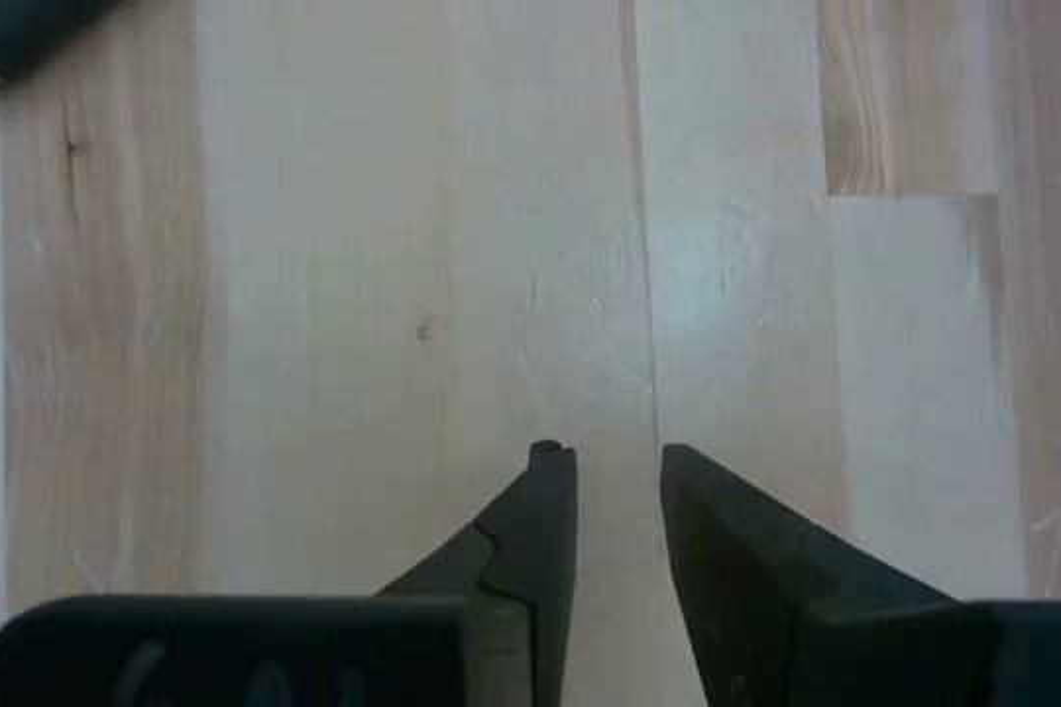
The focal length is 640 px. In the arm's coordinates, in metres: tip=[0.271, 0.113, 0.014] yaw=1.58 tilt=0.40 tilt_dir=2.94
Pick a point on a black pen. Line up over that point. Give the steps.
Black pen: pixel (4, 38)
Spot straight below the gripper: (597, 447)
Error right in the image ~ -0.117 m
Error up in the image ~ 0.081 m
Image right, in the arm's axes = (cos(yaw), sin(yaw)) = (cos(1.58), sin(1.58)) = (-0.009, 1.000)
Image up, in the arm's axes = (-sin(yaw), cos(yaw)) = (-1.000, -0.009)
Move = error right * image right + error up * image up = -0.117 * (-0.009, 1.000) + 0.081 * (-1.000, -0.009) = (-0.080, -0.118) m
Goal = tip + move = (0.271, 0.113) + (-0.080, -0.118) = (0.191, -0.005) m
Length of the move = sqrt((-0.080)**2 + (-0.118)**2) = 0.143 m
Already lined up (within 0.02 m)? 0.143 >= 0.02, so no
